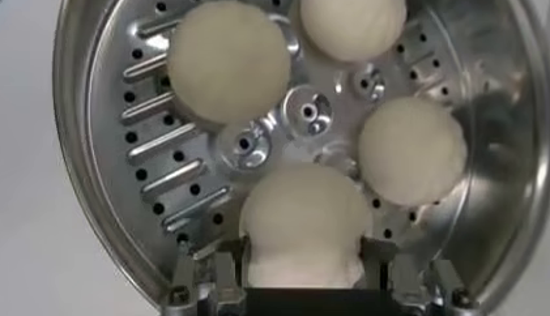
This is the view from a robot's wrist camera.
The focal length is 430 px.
Depth of pixel x=485, y=24 from the viewer? Reply in plain English.
In camera coordinates, pixel x=485, y=24 has a depth of 29.6 cm.
Depth of pixel x=21, y=300 from the viewer? Reply in plain English.
In camera coordinates, pixel x=21, y=300 has a depth of 35.9 cm.
Depth of pixel x=450, y=139 from the viewer? Reply in plain English.
In camera coordinates, pixel x=450, y=139 has a depth of 28.2 cm.
Depth of pixel x=3, y=22 from the viewer? Reply in plain English.
In camera coordinates, pixel x=3, y=22 has a depth of 38.3 cm.
Depth of pixel x=299, y=95 from the viewer? Reply in plain English.
In camera coordinates, pixel x=299, y=95 has a depth of 30.0 cm.
Depth of pixel x=5, y=201 from the viewer? Reply in plain English.
In camera coordinates, pixel x=5, y=201 has a depth of 36.5 cm.
